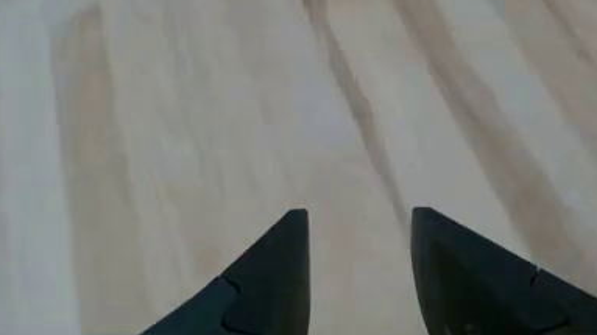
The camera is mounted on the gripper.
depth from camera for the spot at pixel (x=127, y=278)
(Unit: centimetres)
29
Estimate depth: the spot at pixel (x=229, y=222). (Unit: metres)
0.28
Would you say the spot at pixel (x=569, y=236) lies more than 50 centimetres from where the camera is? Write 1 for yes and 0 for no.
0
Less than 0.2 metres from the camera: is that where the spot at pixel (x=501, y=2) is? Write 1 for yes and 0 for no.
0
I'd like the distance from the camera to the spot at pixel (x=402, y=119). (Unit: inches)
11
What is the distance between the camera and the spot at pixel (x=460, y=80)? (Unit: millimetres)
263
